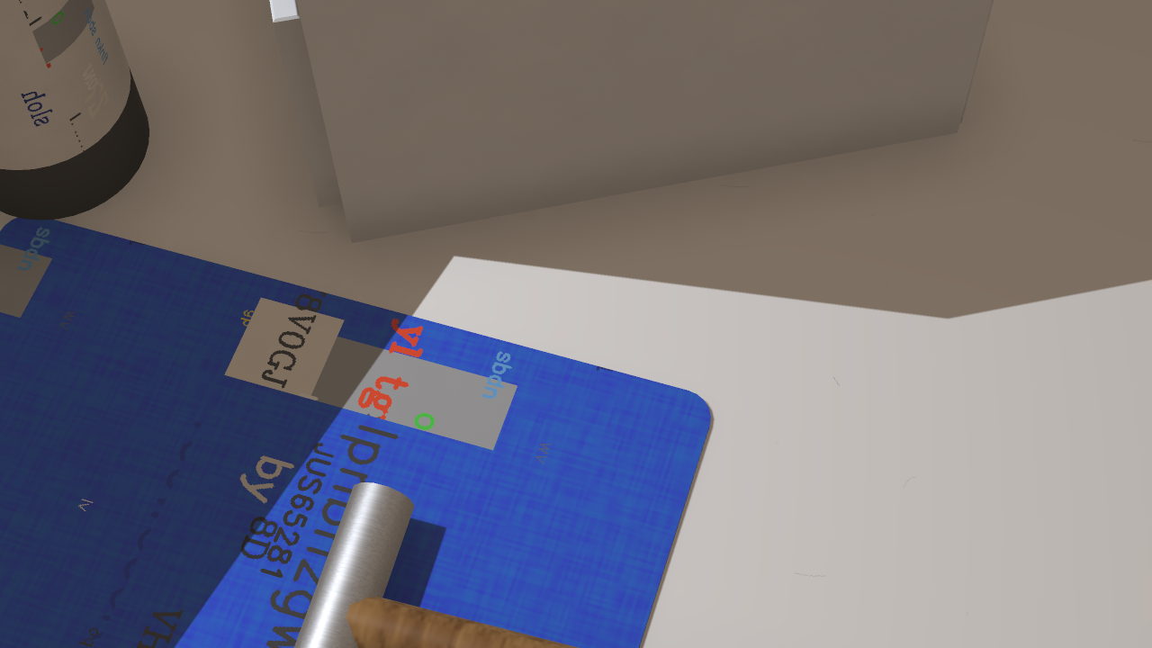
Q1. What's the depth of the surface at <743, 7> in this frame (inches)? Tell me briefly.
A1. Along the camera's viewing axis, the surface at <743, 7> is 30.1 in out.

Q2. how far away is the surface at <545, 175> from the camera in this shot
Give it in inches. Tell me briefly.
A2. The distance from the camera to the surface at <545, 175> is 33.0 in.

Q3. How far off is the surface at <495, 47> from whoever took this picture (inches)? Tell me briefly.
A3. Measured from the camera, the surface at <495, 47> is 29.7 in away.

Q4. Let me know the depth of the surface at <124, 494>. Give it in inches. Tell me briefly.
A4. The camera is separated from the surface at <124, 494> by 31.0 in.

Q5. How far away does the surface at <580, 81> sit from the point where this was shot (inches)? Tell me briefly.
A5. The surface at <580, 81> lies at roughly 30.9 in from the camera.

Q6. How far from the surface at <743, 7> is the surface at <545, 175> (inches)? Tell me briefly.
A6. Measured point to point, the surface at <545, 175> and the surface at <743, 7> are 5.0 in apart.

